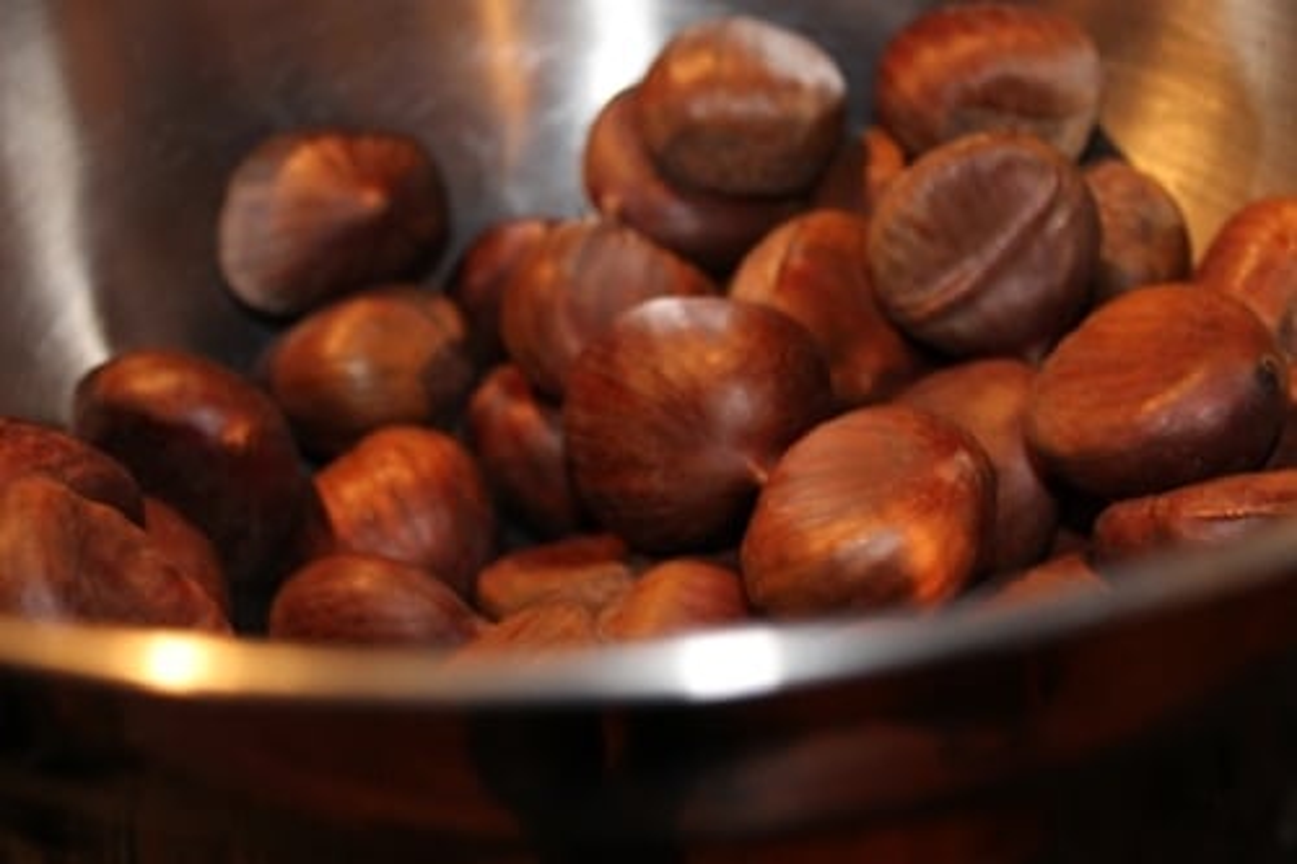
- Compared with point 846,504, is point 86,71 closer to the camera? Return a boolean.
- false
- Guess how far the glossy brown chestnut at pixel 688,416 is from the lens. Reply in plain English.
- Close to 12 inches.
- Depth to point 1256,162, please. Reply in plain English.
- Its depth is about 14 inches.
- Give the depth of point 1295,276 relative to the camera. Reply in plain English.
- Estimated at 13 inches.
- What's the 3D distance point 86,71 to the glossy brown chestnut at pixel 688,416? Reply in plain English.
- About 4 inches, straight-line.
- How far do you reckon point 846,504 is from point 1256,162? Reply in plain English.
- 4 inches
